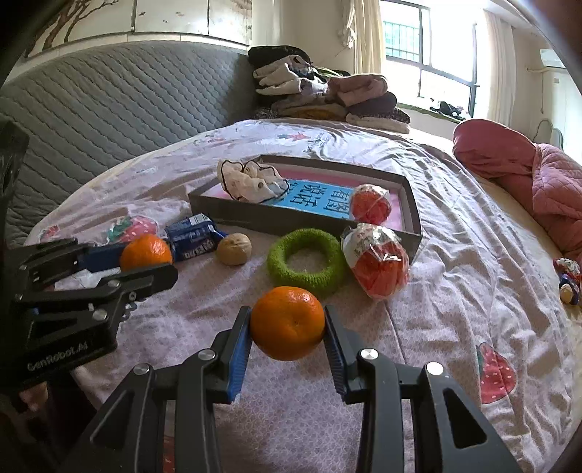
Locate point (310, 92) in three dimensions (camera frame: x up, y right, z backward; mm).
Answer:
(1010, 137, -1120)

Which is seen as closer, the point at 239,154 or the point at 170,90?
the point at 239,154

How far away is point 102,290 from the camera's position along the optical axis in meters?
0.081

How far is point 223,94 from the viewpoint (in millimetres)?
987

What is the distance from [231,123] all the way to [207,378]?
1.350m

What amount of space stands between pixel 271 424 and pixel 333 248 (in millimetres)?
152

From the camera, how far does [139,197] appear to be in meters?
0.365

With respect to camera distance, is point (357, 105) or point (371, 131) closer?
point (371, 131)

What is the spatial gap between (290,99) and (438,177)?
1.109 meters

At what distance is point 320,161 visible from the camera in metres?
0.413

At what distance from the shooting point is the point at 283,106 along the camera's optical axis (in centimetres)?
120.3

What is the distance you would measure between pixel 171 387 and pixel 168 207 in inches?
13.24

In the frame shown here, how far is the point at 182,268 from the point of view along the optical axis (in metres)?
0.215

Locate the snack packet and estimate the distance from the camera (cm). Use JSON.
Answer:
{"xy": [191, 236], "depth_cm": 21.4}

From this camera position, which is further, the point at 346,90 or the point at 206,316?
the point at 346,90

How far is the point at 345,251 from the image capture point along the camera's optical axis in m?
0.190

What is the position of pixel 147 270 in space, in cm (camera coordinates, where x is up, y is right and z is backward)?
(-1.0, -8.4, -11.4)

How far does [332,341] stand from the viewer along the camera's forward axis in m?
0.091
